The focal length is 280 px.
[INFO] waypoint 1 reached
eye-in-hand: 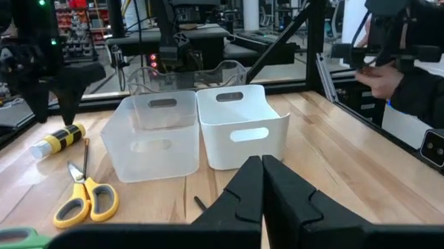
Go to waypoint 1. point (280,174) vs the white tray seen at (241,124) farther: white tray seen at (241,124)
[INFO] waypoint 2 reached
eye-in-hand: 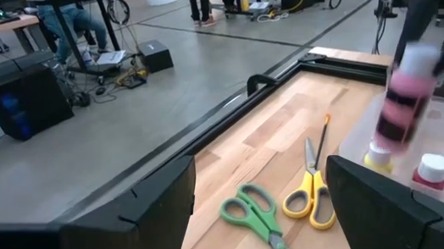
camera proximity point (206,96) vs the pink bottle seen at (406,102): pink bottle seen at (406,102)
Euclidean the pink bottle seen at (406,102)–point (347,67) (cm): 53.2
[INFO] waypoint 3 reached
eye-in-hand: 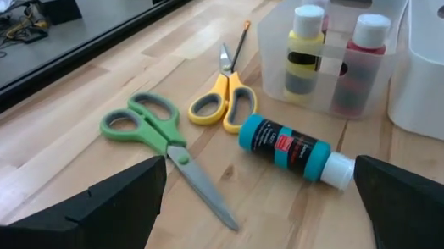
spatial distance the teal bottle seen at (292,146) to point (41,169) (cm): 23.5
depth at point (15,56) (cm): 246.3
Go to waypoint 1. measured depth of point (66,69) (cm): 42.6
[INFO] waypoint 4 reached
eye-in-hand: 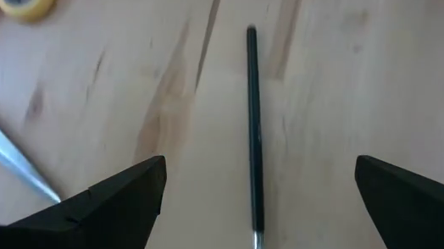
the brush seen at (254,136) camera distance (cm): 14.6
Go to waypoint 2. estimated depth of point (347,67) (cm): 70.7
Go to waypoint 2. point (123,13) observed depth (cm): 339.5
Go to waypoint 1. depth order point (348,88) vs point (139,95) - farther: point (348,88)
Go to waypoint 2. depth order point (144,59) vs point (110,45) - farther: point (110,45)
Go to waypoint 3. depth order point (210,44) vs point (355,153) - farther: point (210,44)
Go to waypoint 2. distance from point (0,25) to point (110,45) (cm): 159.7
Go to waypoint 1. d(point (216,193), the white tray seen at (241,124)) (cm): 10.3
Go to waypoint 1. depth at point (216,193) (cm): 38.3
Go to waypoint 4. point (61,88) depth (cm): 16.1
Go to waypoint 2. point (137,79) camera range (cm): 323.6
